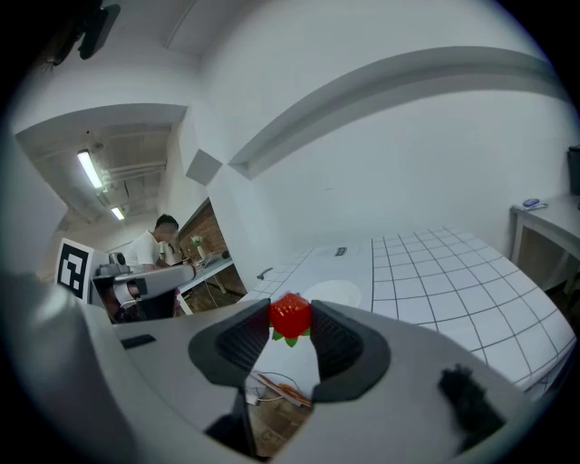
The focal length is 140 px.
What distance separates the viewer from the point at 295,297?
10.8cm

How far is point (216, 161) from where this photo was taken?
0.737 m

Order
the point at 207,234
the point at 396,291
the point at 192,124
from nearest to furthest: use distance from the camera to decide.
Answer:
the point at 396,291, the point at 192,124, the point at 207,234

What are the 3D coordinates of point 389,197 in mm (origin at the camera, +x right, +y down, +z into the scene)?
(387, -134, 471)

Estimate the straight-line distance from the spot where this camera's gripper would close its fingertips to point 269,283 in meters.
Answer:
0.462

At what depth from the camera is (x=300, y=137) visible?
1.844 ft

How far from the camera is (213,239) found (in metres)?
1.534

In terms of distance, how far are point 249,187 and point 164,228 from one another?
0.879 m

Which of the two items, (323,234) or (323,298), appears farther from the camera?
(323,234)

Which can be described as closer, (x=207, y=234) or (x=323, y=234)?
(x=323, y=234)

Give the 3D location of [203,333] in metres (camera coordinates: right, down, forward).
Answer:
(-0.044, 0.051, 0.051)

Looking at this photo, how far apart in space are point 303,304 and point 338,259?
0.463 m

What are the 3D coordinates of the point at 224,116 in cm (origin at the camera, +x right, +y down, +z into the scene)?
(-39.7, -67.4, 62.1)

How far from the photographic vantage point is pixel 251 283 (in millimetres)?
997

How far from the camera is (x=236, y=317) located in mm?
73

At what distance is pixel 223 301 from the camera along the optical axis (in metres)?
1.795

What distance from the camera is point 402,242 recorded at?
1.427 ft

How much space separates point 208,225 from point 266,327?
1680 millimetres

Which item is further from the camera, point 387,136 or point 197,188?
point 197,188

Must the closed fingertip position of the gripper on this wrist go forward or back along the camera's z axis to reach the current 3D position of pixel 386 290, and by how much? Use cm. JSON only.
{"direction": "forward", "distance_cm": 18.1}

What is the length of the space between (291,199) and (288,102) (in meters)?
0.440

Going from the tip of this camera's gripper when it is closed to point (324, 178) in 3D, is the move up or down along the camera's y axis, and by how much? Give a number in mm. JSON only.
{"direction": "up", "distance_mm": 283}

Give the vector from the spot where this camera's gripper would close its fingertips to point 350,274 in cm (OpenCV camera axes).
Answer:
(19.5, 8.6, 30.5)

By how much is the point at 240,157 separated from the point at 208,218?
0.997 metres

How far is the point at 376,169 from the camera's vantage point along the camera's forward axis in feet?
1.514

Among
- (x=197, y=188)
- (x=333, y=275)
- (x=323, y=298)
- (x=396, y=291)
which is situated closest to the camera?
(x=396, y=291)

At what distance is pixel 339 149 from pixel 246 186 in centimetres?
58.6
